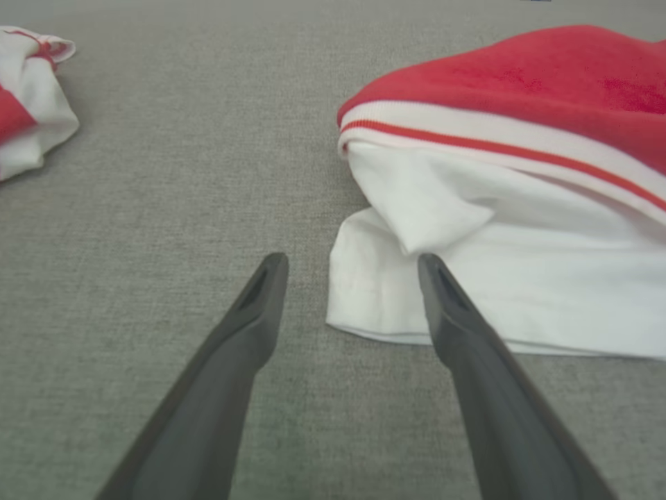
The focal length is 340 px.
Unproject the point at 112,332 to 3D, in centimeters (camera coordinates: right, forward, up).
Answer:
(-7.8, 12.5, -2.9)

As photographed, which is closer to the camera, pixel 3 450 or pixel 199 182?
pixel 3 450

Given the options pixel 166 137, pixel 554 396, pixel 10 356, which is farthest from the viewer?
pixel 166 137

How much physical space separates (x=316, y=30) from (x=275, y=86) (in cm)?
7.7

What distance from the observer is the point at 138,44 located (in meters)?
0.244

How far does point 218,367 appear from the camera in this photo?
0.071 metres

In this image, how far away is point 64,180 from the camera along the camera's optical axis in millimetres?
167

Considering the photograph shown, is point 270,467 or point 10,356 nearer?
point 270,467

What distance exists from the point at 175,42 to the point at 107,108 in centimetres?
8.2

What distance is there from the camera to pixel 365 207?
0.467 feet

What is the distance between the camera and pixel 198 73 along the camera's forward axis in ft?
0.690

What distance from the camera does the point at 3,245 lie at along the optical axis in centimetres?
14.9

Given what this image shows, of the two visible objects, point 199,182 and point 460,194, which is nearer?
point 460,194

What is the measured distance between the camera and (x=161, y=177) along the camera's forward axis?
162 millimetres

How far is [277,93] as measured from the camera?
192mm

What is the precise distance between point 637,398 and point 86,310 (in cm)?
19.3

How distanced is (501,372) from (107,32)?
1.125ft

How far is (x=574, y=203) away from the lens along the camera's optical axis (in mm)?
112

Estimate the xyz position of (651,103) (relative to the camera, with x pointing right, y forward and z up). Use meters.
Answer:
(0.130, 0.123, 0.060)

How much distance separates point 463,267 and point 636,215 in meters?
0.065

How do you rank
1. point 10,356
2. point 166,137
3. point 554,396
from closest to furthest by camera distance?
point 554,396, point 10,356, point 166,137

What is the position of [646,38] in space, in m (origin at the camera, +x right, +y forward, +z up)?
(0.228, 0.216, 0.155)

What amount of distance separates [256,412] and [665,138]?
167 mm
